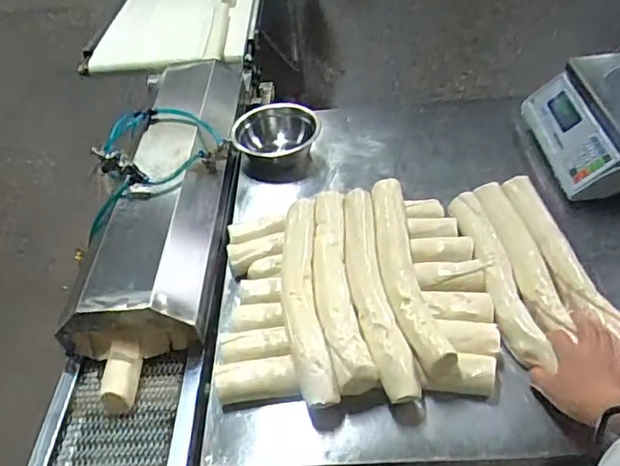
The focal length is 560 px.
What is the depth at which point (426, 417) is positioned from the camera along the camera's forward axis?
0.71 m

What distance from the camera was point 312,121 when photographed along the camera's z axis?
1155mm

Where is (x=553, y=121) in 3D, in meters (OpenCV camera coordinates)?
(0.438, -0.200, 1.008)

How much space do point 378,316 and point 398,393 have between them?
105 mm

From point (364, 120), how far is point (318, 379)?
0.72m

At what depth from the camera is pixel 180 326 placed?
0.80 m

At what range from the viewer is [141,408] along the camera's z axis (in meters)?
0.77

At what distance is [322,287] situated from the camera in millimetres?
795

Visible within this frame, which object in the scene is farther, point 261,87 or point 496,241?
point 261,87

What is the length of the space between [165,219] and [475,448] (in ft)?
1.90

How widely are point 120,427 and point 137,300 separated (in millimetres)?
169

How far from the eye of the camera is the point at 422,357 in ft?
2.28

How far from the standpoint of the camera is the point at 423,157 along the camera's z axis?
1044 millimetres

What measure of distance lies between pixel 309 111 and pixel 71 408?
2.404ft

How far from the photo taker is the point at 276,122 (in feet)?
3.83

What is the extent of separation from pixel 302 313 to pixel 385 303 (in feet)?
0.37

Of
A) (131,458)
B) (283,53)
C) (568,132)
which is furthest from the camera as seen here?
(283,53)

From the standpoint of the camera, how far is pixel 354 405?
714 mm

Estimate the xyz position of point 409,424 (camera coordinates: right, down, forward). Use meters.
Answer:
(0.125, 0.239, 0.704)

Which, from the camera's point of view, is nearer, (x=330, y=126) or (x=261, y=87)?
(x=330, y=126)

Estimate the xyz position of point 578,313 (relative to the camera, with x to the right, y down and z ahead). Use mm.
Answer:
(353, 106, 740)

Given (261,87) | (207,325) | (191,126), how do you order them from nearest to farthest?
(207,325), (191,126), (261,87)

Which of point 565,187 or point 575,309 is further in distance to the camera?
point 565,187
